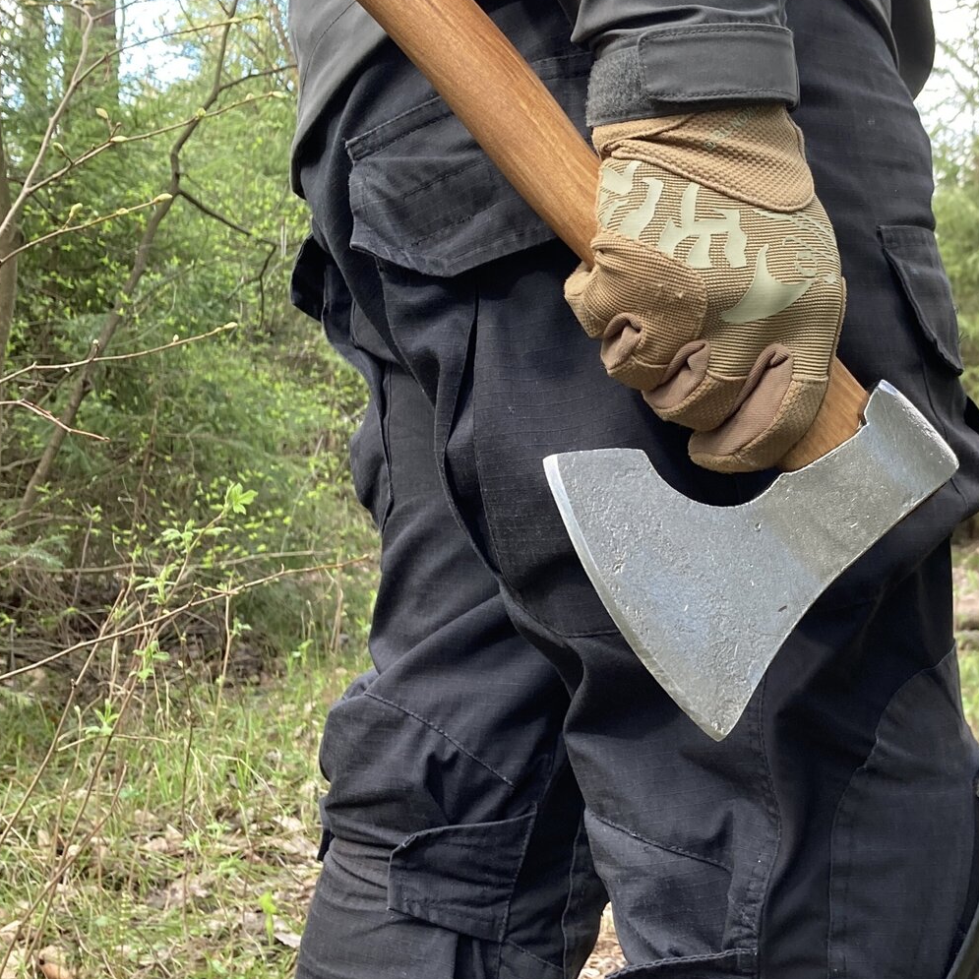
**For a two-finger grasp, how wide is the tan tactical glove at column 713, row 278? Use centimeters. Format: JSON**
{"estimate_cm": 11.4}

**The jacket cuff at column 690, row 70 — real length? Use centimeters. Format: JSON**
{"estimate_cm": 8.6}

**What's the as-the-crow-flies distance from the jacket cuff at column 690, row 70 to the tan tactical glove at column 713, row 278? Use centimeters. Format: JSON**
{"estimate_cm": 8.8}

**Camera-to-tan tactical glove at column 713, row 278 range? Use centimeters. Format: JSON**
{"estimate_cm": 72.4}

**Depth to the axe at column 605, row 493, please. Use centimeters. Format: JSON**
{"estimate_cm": 74.6}

